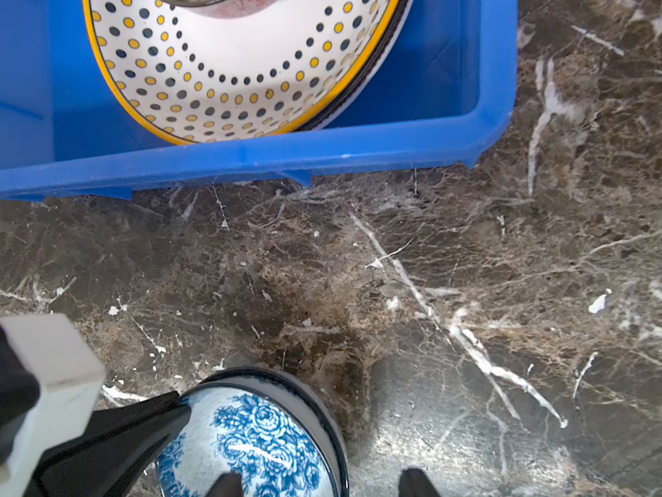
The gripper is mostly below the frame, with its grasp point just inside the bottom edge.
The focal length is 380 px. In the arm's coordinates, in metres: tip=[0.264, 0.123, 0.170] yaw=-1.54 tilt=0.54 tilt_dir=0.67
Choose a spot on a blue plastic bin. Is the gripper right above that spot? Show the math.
Blue plastic bin: at (17, 124)
Spot straight below the gripper: (401, 349)
Error right in the picture ≈ -0.298 m
Error up in the picture ≈ 0.158 m
Picture right, in the arm's axes = (cos(yaw), sin(yaw)) = (cos(-1.54), sin(-1.54)) = (0.031, -1.000)
Picture up, in the arm's axes = (-sin(yaw), cos(yaw)) = (1.000, 0.031)
Move = error right × picture right + error up × picture up = -0.298 × (0.031, -1.000) + 0.158 × (1.000, 0.031) = (0.149, 0.303) m
Target = tip + move = (0.264, 0.123) + (0.149, 0.303) = (0.413, 0.426) m
Distance to move = √(0.149² + 0.303²) = 0.338 m
Lined up (within 0.02 m)? 0.338 ≥ 0.02, so no
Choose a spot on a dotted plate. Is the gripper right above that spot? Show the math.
Dotted plate: at (211, 79)
Spot straight below the gripper: (401, 349)
Error right in the picture ≈ -0.115 m
Error up in the picture ≈ 0.163 m
Picture right, in the arm's axes = (cos(yaw), sin(yaw)) = (cos(-1.54), sin(-1.54)) = (0.031, -1.000)
Picture up, in the arm's axes = (-sin(yaw), cos(yaw)) = (1.000, 0.031)
Move = error right × picture right + error up × picture up = -0.115 × (0.031, -1.000) + 0.163 × (1.000, 0.031) = (0.159, 0.120) m
Target = tip + move = (0.264, 0.123) + (0.159, 0.120) = (0.423, 0.243) m
Distance to move = √(0.159² + 0.120²) = 0.199 m
Lined up (within 0.02 m)? 0.199 ≥ 0.02, so no
